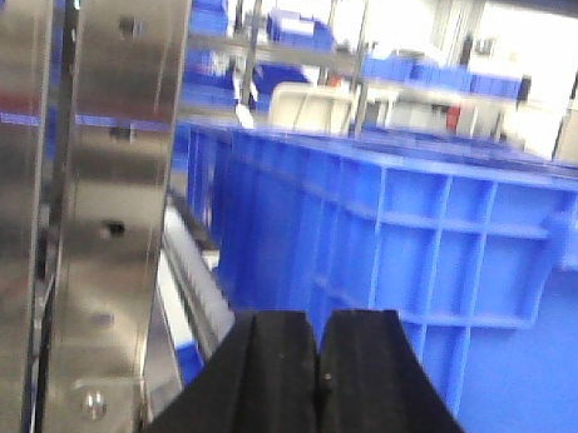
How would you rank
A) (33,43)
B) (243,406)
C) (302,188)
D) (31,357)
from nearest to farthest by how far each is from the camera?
(243,406) < (33,43) < (31,357) < (302,188)

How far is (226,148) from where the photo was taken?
65.8 cm

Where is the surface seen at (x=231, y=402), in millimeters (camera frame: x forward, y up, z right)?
(85, -25, -8)

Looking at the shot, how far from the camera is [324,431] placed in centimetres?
8.2

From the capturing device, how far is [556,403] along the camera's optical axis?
1.176ft

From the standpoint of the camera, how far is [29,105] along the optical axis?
26.6cm

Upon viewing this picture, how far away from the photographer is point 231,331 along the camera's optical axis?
0.339 feet

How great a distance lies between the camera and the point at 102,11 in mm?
270

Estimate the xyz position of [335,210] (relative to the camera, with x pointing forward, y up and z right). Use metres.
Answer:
(0.359, 0.003, 0.027)

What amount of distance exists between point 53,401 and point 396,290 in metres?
0.178

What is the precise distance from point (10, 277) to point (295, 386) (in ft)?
0.755

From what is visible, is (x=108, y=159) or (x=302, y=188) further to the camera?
(x=302, y=188)

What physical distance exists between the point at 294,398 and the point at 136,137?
0.223m

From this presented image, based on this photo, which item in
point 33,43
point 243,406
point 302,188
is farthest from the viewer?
point 302,188

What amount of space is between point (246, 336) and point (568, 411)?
32.3cm

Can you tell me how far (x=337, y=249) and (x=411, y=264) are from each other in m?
0.051

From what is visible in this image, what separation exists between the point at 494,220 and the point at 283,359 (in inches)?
9.89

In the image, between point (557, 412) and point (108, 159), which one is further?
point (557, 412)

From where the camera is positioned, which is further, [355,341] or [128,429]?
[128,429]

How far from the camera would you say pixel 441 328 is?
1.074 feet

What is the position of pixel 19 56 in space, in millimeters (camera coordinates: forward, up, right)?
(259, 67, -112)

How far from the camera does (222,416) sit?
3.24 inches

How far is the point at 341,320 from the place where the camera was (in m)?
0.104
